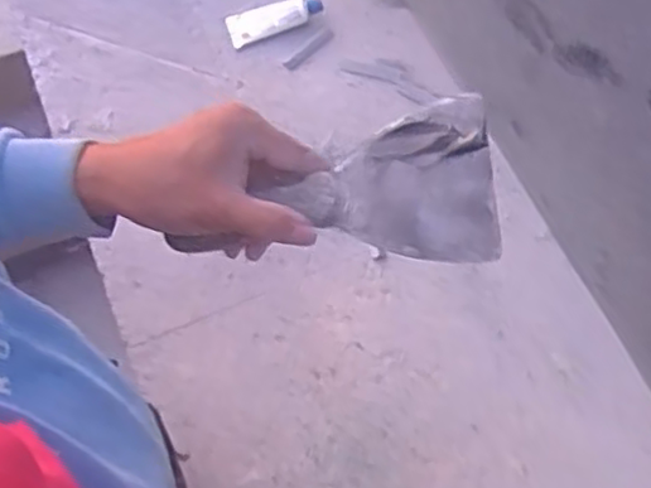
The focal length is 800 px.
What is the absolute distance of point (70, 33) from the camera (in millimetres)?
928

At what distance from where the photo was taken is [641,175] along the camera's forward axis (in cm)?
61.7

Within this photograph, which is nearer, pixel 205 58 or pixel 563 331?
pixel 563 331

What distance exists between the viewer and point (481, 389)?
0.73 meters

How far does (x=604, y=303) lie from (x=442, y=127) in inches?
14.87

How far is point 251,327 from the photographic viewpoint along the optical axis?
2.514ft

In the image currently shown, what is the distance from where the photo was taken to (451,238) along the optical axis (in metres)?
0.44

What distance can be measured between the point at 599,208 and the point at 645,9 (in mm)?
209

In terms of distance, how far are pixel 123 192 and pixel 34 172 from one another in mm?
52

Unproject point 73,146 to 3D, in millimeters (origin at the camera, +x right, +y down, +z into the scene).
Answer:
(-143, -56, 458)

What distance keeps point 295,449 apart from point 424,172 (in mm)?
352

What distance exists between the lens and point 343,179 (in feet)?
1.54

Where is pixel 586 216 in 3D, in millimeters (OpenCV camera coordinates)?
(241, -26, 727)

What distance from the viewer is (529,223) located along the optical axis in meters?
0.80

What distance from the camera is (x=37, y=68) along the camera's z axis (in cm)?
91.5

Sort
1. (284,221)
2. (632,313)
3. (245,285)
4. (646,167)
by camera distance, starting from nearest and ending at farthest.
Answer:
(284,221) → (646,167) → (632,313) → (245,285)

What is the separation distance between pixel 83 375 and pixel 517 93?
0.53 m

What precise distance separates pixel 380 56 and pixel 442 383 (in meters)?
0.38

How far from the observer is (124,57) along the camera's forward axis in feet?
3.00

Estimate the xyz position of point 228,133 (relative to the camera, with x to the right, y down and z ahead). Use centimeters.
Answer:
(-5.4, -6.3, 45.0)

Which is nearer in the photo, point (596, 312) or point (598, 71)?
point (598, 71)

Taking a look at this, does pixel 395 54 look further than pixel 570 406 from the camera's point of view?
Yes

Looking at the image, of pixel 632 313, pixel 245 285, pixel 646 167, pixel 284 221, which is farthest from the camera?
pixel 245 285
